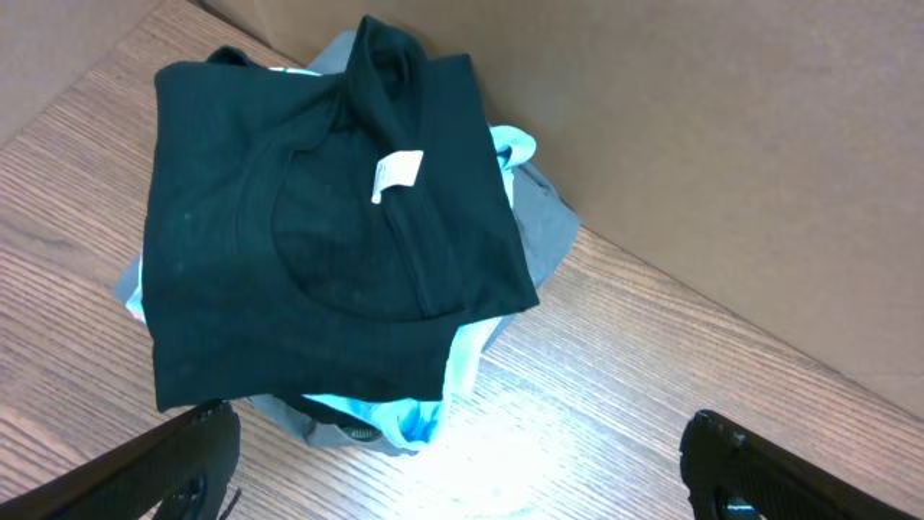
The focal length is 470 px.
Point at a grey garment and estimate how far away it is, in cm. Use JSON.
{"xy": [322, 435], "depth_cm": 31.2}
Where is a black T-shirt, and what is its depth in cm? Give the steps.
Pixel: (315, 288)
Edges: (147, 218), (506, 204)
Apparent size = sqrt((506 - 147)**2 + (218 - 204)**2) = 359 px
Real size ~ 21.0 cm
Depth = focal length * real size / apparent size = 470 * 21.0 / 359 = 27.5 cm
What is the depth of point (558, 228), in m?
0.415
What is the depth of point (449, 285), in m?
0.276
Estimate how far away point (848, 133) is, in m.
0.250
